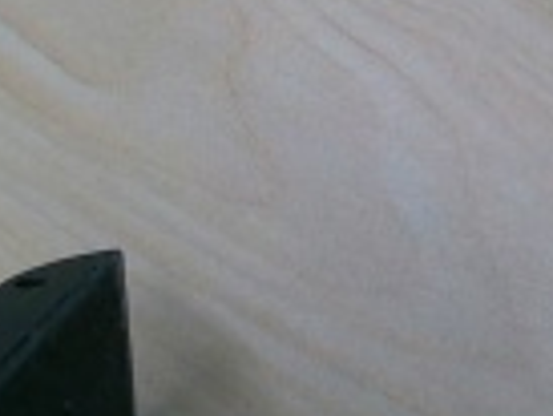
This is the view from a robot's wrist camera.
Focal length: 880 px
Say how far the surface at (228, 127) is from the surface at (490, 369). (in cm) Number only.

5

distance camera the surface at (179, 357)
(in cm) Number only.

11

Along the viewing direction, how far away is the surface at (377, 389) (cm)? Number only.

10

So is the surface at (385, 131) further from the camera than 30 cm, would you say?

No

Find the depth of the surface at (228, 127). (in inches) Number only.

5

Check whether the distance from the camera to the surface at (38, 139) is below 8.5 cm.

No

